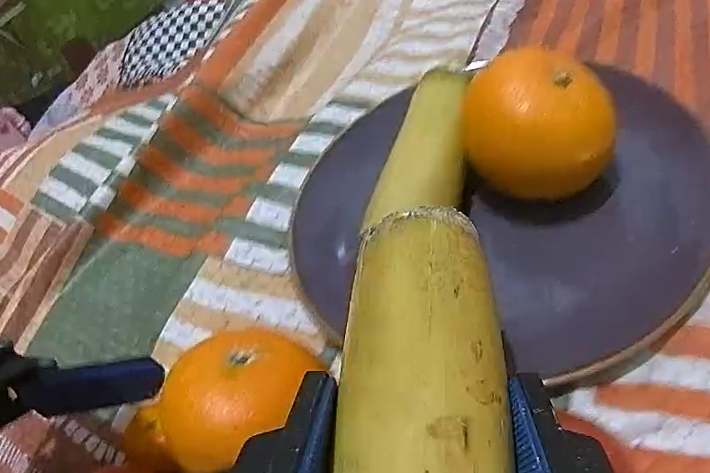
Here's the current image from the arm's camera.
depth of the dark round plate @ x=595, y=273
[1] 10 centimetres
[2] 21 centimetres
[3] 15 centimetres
[2]
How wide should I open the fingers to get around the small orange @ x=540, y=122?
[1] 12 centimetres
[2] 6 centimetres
[2]
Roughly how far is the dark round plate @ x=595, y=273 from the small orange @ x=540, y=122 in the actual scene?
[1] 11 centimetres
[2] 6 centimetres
[2]
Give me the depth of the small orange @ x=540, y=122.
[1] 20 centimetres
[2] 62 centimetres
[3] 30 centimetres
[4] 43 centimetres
[1]
